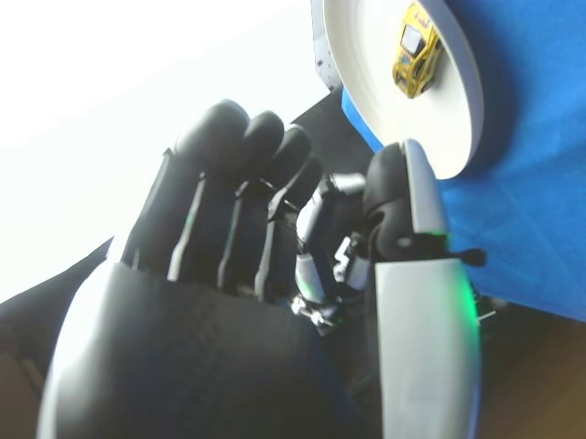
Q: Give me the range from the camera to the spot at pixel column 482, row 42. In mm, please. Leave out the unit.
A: 175
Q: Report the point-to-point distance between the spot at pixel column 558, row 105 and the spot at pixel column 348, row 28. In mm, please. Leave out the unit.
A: 185
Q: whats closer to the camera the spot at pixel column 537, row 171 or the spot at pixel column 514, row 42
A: spot at pixel column 514, row 42
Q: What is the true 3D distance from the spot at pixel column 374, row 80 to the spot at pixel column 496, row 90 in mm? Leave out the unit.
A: 139
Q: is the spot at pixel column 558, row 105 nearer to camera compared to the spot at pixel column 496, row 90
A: Yep.
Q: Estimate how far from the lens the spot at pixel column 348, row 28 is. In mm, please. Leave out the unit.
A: 268
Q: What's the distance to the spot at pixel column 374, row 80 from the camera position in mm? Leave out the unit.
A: 299
